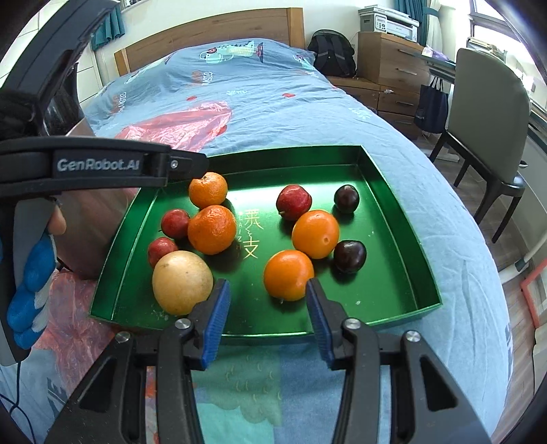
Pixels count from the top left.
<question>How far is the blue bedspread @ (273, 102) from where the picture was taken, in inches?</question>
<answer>Looks like 19.0 in.</answer>
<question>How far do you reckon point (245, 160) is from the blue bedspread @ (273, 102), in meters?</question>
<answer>Somewhere around 0.332 m.</answer>
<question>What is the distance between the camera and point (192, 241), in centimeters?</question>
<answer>17.6 cm from the camera.</answer>
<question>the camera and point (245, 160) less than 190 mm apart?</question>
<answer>no</answer>
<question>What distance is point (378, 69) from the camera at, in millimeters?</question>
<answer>It's 963 mm away.</answer>
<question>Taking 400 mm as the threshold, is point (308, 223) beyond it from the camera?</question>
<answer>no</answer>
